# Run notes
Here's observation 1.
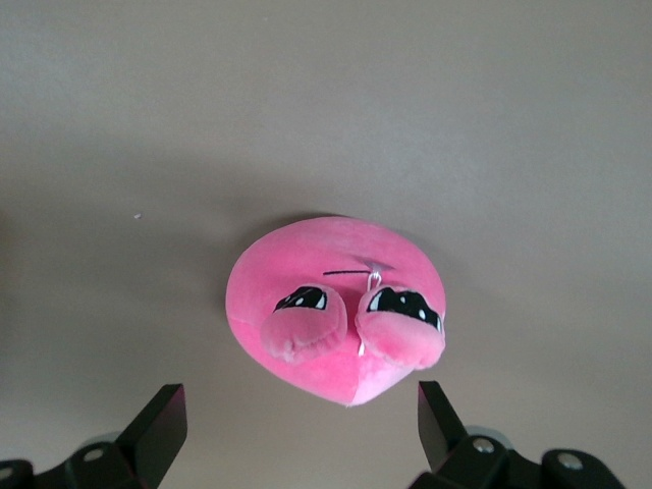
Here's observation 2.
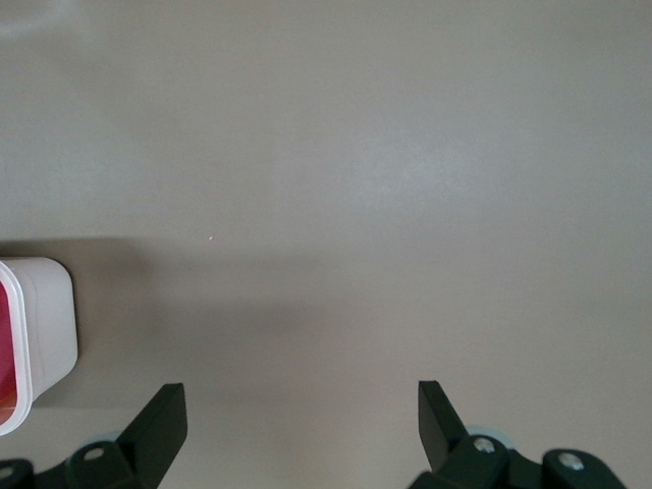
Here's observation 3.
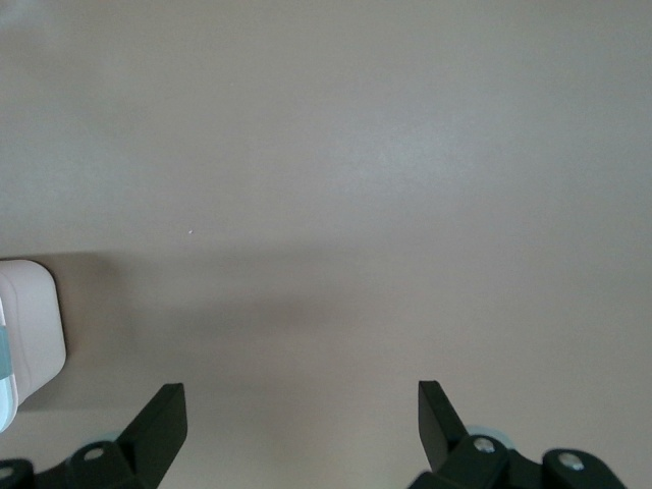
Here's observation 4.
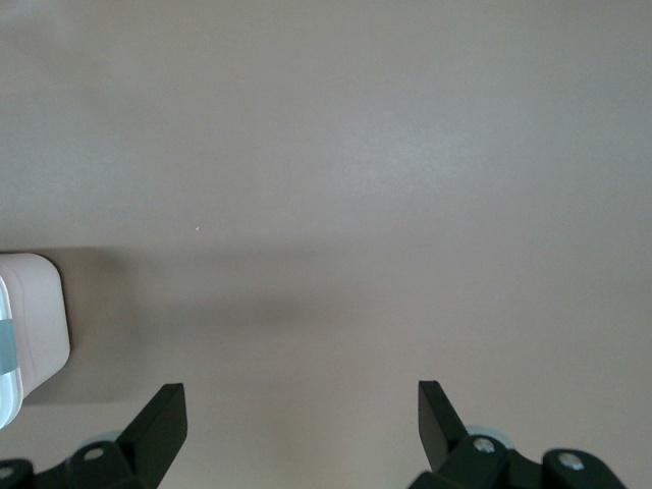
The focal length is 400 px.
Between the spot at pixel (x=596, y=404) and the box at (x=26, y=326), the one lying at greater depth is the spot at pixel (x=596, y=404).
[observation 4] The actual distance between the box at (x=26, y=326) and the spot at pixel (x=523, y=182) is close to 0.714 m.
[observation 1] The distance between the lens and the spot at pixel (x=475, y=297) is 0.414 m.
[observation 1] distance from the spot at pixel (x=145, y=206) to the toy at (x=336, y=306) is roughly 0.255 m
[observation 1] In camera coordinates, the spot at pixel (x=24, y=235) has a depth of 0.398 m.
